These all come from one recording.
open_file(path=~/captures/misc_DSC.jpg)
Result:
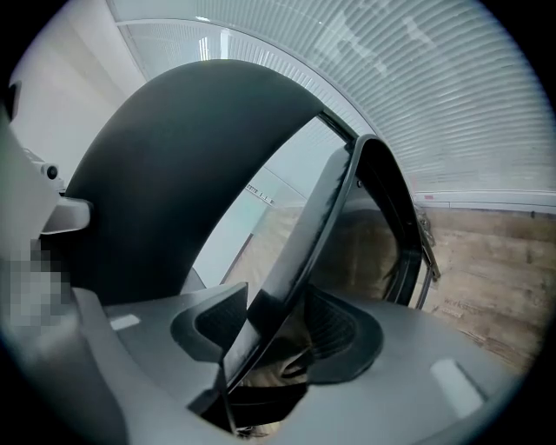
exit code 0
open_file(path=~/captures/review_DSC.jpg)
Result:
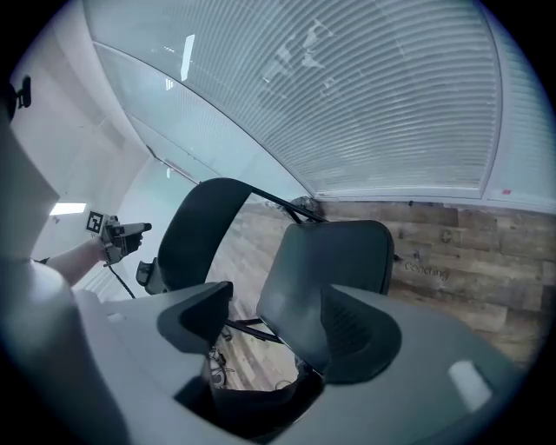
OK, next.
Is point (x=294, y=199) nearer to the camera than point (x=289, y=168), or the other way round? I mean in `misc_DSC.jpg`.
The closer one is point (x=289, y=168).
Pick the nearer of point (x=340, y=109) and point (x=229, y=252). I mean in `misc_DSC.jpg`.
Point (x=340, y=109).
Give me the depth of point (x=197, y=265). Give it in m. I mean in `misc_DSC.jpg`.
Looks like 3.46 m.
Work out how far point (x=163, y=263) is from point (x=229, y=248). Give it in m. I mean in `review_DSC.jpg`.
Looks like 1.98 m.
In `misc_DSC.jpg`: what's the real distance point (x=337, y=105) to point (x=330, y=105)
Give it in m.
Around 0.03 m.
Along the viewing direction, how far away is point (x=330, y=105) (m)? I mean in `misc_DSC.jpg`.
0.46 m or so.
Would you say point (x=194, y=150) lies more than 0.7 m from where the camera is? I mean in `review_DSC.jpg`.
Yes
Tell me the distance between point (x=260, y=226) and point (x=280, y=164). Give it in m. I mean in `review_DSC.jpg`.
Around 0.97 m, point to point.
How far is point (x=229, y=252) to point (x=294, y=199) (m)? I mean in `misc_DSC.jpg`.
It comes to 2.72 m.
